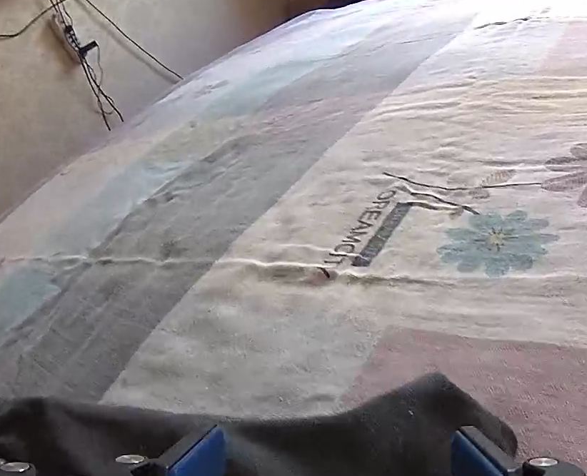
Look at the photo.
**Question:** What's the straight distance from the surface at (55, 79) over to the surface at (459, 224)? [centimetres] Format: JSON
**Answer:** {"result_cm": 180.2}

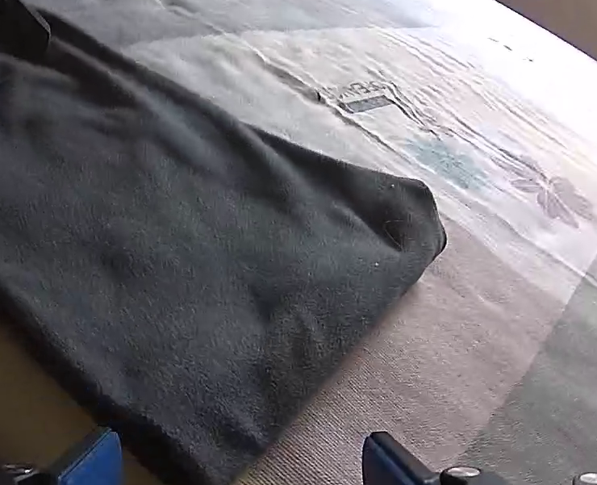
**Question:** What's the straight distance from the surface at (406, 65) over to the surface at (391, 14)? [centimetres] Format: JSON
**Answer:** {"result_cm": 21.8}

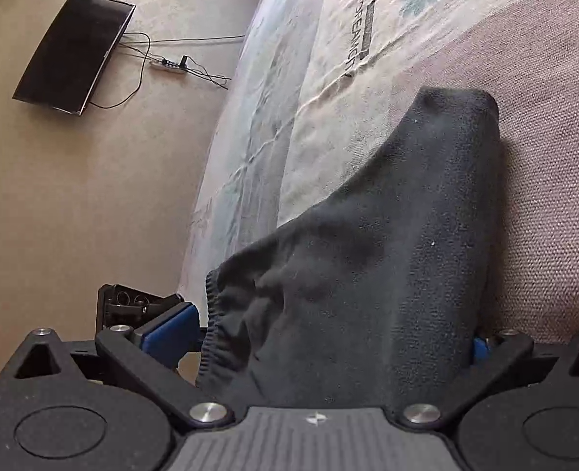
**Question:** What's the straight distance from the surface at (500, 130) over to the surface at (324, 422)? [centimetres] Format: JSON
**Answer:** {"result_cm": 14.2}

